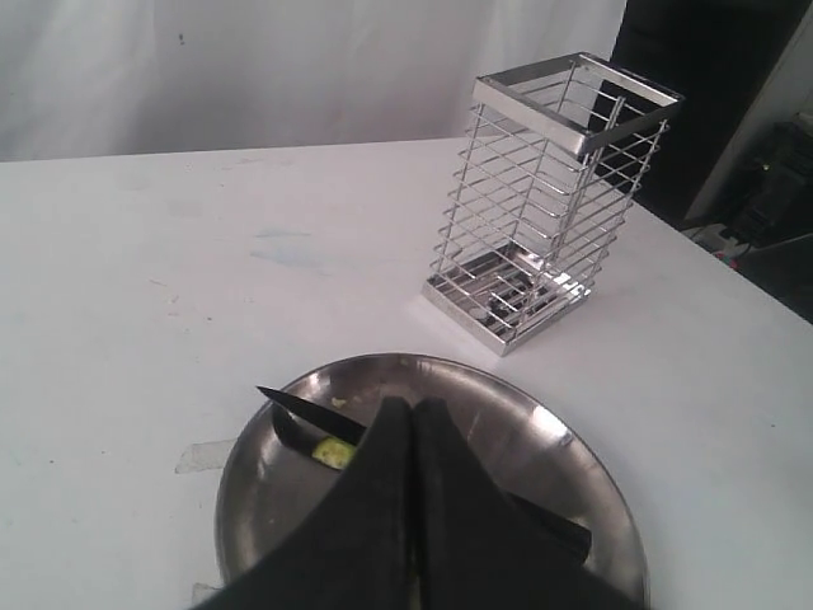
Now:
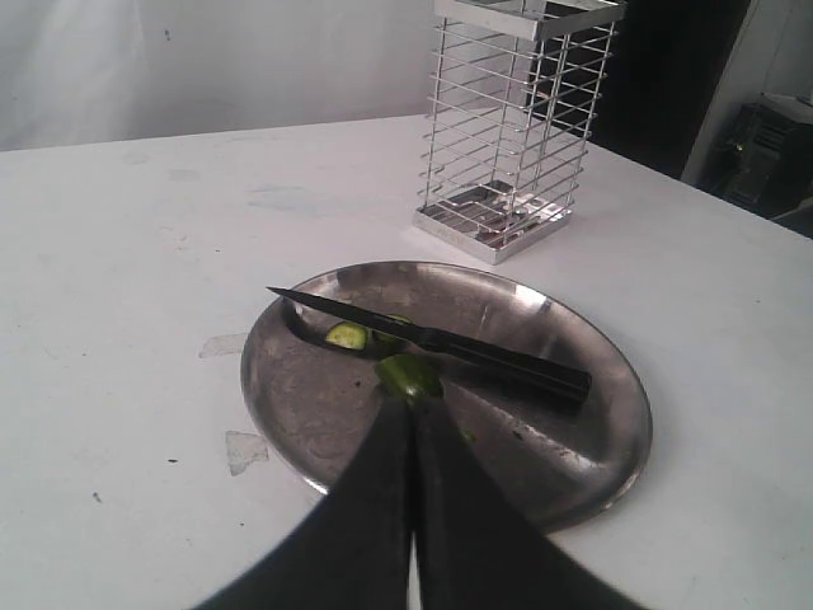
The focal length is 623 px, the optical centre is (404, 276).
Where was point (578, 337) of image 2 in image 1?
[581, 476]
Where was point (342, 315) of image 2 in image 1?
[331, 430]
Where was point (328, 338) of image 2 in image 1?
[315, 454]
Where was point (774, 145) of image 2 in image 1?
[801, 170]
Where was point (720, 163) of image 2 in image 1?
[744, 180]
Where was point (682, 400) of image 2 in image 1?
[682, 567]
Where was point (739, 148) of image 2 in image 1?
[766, 167]
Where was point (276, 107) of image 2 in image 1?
[292, 120]
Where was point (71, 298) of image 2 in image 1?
[47, 377]
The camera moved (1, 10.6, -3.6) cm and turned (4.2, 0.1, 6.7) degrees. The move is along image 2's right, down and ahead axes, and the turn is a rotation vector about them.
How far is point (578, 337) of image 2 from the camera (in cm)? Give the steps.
Same point in image 1: (581, 476)
Lens distortion: small
Without the rotation = (581, 476) rotated by (-4.2, -0.1, -6.7) degrees = (610, 505)
Parallax in y = 505 − 337 = 168 px
Pixels from centre = 505 − 276 = 229 px
Depth = (focal length × move down − pixels from centre × move ahead) / parallax = (623 × 10.6 − 229 × (-3.6)) / 168 = (6603.8 − (-824.4)) / 168 = 7428.2 / 168 = 44.2 cm
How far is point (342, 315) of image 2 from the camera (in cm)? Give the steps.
Same point in image 1: (331, 430)
Lens distortion: small
Without the rotation = (331, 430) rotated by (-4.2, -0.1, -6.7) degrees = (350, 487)
Parallax in y = 487 − 315 = 172 px
Pixels from centre = 487 − 276 = 211 px
Depth = (focal length × move down − pixels from centre × move ahead) / parallax = (623 × 10.6 − 211 × (-3.6)) / 172 = (6603.8 − (-759.6)) / 172 = 7363.4 / 172 = 42.8 cm
